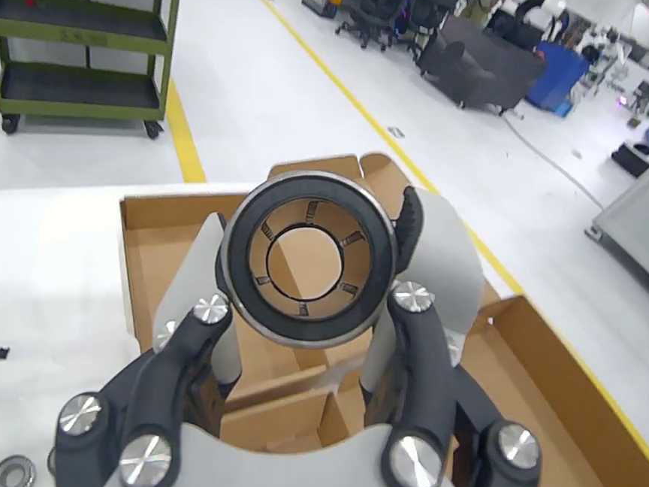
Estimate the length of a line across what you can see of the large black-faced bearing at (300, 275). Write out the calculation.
Real size ≈ 5.2 cm
Endpoints: (275, 341), (340, 177)
Apparent size = sqrt((340 - 275)^2 + (341 - 177)^2) = 176 px
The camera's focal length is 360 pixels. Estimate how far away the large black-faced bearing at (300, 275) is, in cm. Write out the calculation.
Depth = focal length * real size / apparent size = 360 * 5.2 / 176 = 10.6 cm
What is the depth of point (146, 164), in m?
1.520
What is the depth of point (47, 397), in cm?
38.7
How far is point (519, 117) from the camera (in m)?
3.629
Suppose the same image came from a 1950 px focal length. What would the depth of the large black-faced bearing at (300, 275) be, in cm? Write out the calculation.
Depth = focal length * real size / apparent size = 1950 * 5.2 / 176 = 57.6 cm
